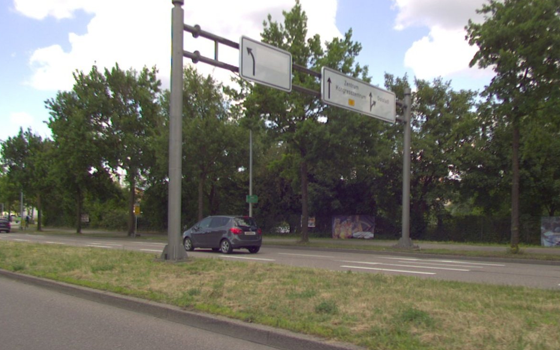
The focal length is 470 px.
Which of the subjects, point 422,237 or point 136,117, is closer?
point 422,237

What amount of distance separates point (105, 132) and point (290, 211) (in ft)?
51.9

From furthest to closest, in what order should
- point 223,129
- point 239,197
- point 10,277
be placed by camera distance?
point 239,197 → point 223,129 → point 10,277

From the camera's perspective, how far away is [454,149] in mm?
28621

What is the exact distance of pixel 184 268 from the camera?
1146 centimetres

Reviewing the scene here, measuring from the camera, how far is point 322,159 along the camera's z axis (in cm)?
2211

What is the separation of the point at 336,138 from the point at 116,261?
1161cm

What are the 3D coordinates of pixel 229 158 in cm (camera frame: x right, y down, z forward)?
(-361, -113, 3403)

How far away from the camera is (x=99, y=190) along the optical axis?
45.3 m

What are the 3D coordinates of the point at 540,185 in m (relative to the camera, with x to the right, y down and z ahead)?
(14.41, 0.56, 25.26)

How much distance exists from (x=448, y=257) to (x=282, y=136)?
954 cm

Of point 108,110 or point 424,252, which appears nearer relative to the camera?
point 424,252

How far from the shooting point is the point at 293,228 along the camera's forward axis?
3612 centimetres

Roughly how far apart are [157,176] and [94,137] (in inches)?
206

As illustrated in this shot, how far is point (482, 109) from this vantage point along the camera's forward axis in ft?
61.8

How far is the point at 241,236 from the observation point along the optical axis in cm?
1851

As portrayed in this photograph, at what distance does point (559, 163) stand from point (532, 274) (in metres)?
16.0

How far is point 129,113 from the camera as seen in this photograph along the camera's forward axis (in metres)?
40.3

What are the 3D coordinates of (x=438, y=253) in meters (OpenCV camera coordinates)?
(6.95, 3.32, 20.08)

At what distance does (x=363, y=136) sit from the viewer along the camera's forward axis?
24306mm

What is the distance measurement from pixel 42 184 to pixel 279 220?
28.2m

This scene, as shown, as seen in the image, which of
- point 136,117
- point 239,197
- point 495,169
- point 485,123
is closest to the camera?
point 485,123

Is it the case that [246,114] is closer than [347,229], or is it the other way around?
[246,114]
